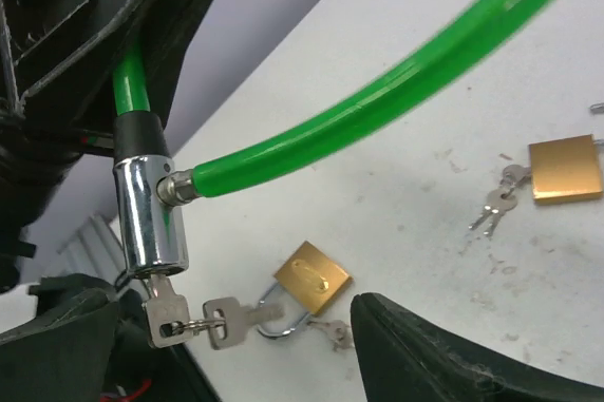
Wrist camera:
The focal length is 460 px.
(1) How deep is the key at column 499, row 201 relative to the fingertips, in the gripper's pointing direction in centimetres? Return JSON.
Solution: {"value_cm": 19.7}
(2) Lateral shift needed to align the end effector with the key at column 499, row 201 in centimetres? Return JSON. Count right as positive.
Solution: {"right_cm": 22.6}
